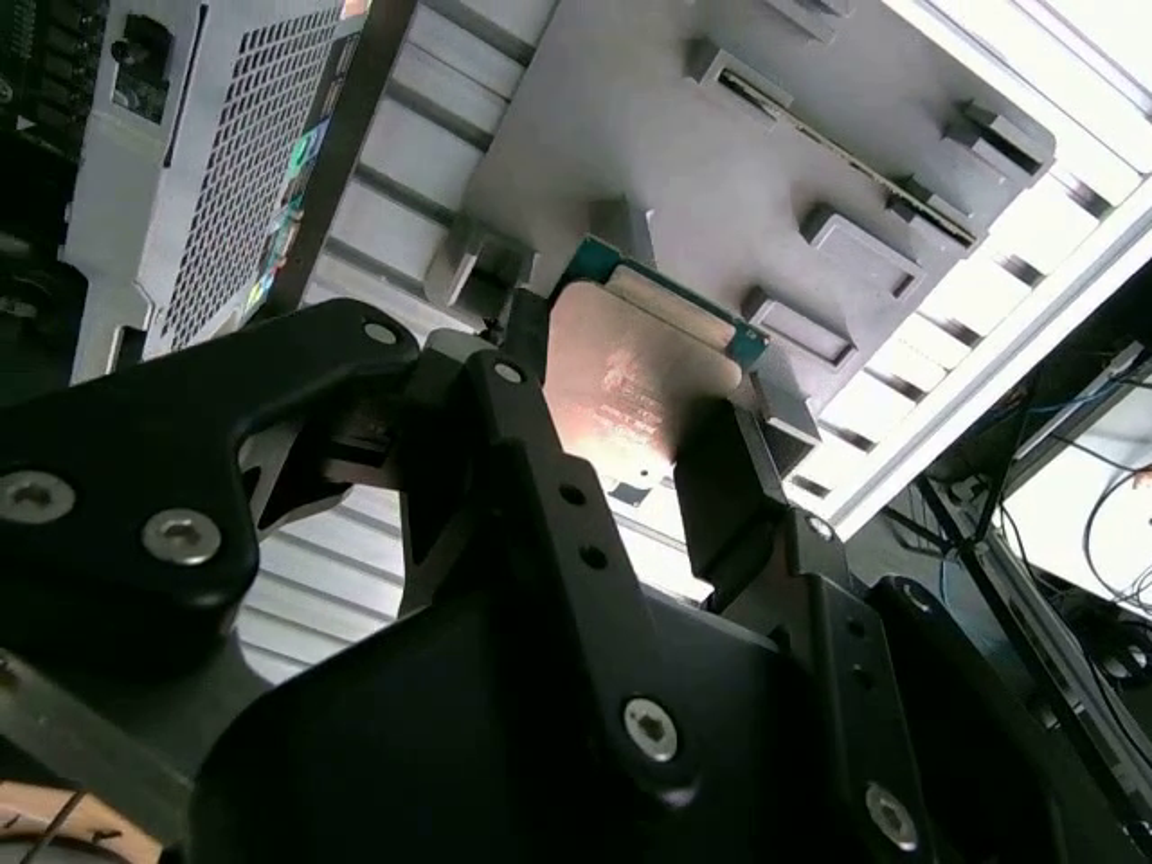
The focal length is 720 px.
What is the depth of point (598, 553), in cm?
7.9
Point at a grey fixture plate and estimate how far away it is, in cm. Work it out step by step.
Pixel: (609, 117)
Opposite edges: (536, 59), (949, 266)
Apparent size = √((949 - 536)² + (266 - 59)²) = 462 px
Actual size ≈ 21.5 cm
Depth = focal length · actual size / apparent size = 720 · 21.5 / 462 = 33.5 cm
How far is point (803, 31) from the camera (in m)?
0.279
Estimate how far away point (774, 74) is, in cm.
29.4
